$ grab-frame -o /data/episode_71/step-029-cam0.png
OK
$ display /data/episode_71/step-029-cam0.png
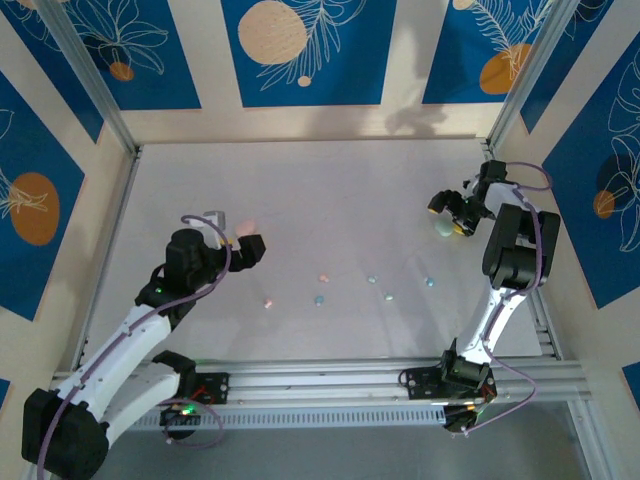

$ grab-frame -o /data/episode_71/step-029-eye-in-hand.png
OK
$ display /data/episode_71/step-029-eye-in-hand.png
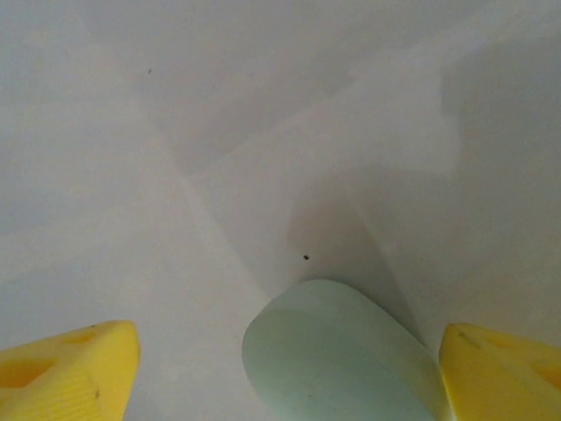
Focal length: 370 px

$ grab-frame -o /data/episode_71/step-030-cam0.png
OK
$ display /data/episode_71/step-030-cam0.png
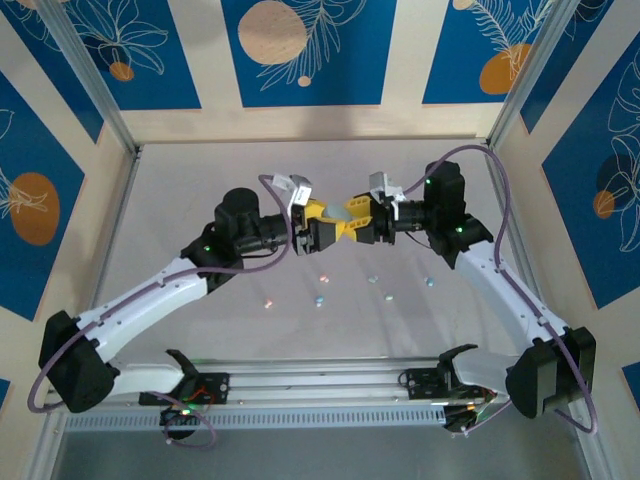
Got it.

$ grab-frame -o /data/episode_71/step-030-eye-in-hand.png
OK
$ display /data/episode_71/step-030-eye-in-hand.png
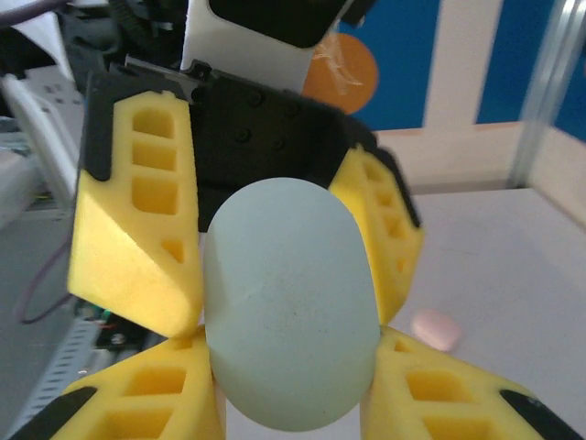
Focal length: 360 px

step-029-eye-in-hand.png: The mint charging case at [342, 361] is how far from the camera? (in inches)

3.4

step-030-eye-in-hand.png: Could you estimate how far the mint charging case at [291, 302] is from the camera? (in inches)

3.1

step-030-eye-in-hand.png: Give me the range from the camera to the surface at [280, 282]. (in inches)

3.1

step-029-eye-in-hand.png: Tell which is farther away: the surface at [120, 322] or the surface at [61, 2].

surface at [61, 2]

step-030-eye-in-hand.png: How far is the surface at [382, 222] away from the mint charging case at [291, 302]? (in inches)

2.1

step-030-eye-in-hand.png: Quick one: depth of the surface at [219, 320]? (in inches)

3.0

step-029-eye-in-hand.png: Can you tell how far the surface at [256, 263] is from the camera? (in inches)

5.0

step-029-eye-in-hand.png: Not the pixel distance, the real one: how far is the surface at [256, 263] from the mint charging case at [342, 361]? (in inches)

1.9

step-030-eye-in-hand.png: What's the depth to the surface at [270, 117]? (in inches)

5.5

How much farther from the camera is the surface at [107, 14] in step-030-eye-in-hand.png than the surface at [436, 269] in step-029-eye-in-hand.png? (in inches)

3.6

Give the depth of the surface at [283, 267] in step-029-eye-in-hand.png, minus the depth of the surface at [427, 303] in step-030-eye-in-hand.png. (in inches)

-15.7

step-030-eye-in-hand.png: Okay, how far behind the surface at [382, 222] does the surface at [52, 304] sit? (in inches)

17.5

